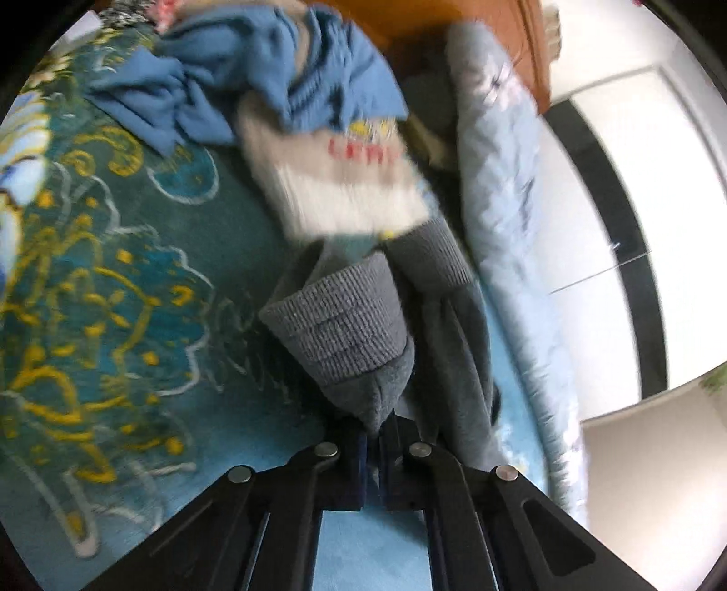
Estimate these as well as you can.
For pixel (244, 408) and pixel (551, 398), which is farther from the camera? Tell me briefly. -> Pixel (551, 398) is farther.
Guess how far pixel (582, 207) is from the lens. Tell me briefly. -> It's 120.1 centimeters away.
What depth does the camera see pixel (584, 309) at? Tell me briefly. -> Pixel (584, 309) sits about 138.7 centimeters away.
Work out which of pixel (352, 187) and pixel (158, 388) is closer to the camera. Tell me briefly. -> Looks like pixel (158, 388).
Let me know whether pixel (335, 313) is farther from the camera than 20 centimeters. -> No
